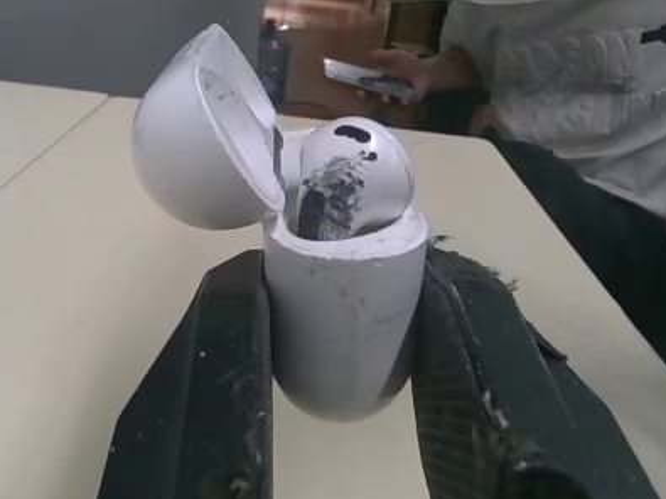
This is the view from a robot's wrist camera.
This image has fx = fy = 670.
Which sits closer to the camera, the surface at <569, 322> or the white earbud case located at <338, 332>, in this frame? white earbud case located at <338, 332>
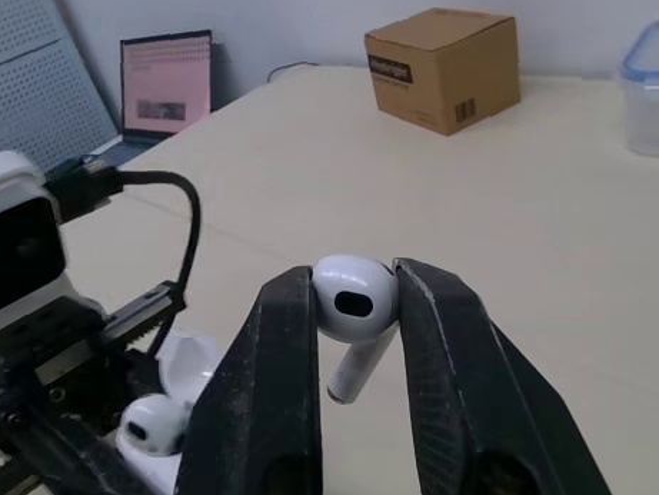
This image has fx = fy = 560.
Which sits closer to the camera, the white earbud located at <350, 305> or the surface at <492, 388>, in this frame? surface at <492, 388>
